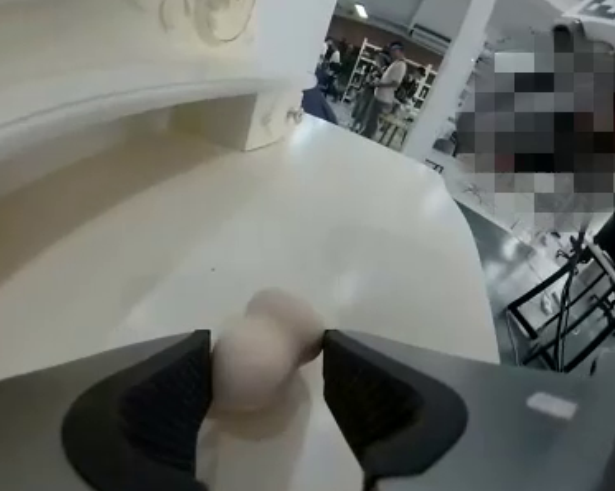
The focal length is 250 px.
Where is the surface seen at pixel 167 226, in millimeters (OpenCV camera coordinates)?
(-98, -12, 157)

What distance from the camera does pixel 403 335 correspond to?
161 millimetres

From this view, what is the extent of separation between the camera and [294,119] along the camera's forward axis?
1.078 feet

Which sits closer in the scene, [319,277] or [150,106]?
[150,106]

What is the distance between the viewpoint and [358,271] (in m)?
0.192

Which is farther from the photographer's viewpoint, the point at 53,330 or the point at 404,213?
the point at 404,213

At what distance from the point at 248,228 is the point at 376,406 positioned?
146 mm

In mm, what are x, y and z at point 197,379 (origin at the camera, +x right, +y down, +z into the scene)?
(-38, 50, 80)

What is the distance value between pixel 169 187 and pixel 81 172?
8.4 centimetres

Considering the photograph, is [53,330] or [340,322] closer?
[53,330]

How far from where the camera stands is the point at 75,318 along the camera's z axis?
0.092 m

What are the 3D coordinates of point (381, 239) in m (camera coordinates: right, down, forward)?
(0.069, -0.005, 0.233)

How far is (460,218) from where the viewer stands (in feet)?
1.138

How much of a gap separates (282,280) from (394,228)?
149mm

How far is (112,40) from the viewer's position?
127mm

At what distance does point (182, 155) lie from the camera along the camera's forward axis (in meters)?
0.225

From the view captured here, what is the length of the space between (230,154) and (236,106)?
54 mm

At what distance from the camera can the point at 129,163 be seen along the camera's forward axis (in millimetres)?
187

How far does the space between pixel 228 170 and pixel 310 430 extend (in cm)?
22.2

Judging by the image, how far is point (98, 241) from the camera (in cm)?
12.5

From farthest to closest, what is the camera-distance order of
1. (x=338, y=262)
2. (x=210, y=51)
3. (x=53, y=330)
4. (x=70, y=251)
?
(x=210, y=51) → (x=338, y=262) → (x=70, y=251) → (x=53, y=330)

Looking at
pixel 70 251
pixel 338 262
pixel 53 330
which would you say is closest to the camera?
pixel 53 330

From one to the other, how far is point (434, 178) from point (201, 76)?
444 millimetres
